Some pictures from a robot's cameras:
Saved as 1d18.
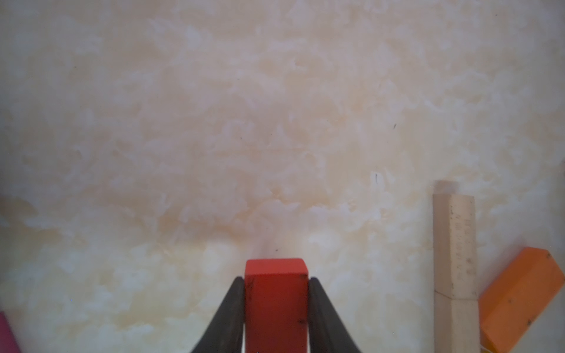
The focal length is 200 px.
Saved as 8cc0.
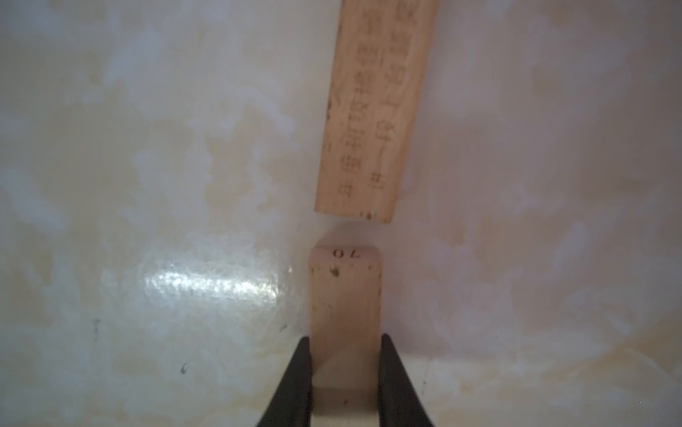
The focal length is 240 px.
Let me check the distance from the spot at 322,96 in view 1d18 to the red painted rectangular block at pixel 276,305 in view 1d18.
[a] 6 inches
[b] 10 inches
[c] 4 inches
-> a
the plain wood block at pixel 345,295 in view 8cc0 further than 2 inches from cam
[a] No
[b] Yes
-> b
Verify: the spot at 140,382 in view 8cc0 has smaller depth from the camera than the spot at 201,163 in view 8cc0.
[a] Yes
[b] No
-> b
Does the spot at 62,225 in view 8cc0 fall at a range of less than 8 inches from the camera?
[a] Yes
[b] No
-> a
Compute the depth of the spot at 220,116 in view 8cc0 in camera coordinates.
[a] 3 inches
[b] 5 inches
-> a
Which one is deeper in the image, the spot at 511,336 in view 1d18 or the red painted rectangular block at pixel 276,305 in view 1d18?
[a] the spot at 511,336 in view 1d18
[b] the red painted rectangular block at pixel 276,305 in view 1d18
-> a
